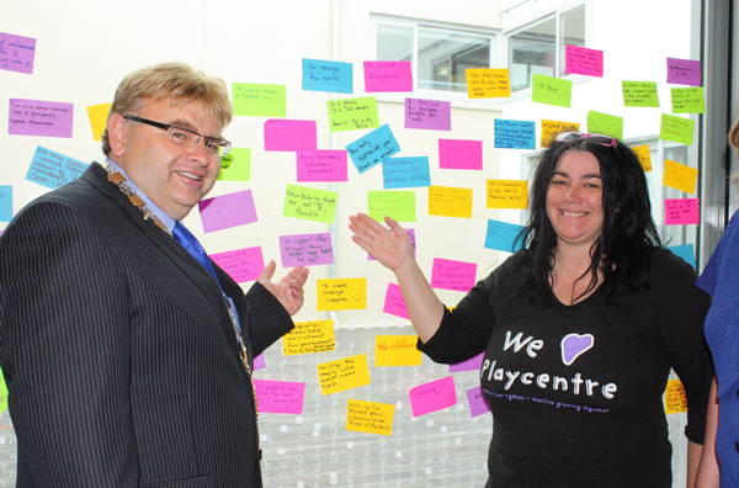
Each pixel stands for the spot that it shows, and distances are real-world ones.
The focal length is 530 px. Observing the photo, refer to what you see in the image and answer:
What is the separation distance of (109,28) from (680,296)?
1.68 metres

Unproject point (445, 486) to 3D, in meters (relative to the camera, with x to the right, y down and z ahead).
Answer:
(0.27, 0.85, 1.84)

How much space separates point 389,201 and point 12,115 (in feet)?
3.56

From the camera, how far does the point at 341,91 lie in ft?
5.42

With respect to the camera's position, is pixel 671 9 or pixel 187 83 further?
pixel 671 9

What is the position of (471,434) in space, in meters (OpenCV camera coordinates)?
(0.36, 0.67, 1.86)

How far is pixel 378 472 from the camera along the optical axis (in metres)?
1.76

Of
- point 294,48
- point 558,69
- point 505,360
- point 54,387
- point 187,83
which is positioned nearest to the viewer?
point 54,387

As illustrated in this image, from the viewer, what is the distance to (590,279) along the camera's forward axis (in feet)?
4.52

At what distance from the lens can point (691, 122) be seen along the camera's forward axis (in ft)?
6.80

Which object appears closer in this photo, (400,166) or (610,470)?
(610,470)

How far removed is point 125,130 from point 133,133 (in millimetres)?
25

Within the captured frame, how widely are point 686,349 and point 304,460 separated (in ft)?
3.78

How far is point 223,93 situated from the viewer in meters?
1.16

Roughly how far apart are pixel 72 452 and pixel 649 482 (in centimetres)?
120

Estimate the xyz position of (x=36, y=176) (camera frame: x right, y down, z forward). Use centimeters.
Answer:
(-90, -18, 142)

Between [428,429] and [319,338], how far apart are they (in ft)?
1.67

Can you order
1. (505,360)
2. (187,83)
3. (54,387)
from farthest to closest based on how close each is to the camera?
(505,360), (187,83), (54,387)

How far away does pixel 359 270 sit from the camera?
66.9 inches

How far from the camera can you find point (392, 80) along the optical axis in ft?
5.57

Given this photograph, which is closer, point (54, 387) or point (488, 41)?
point (54, 387)

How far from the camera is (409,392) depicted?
1773 millimetres

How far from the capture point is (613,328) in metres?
1.27
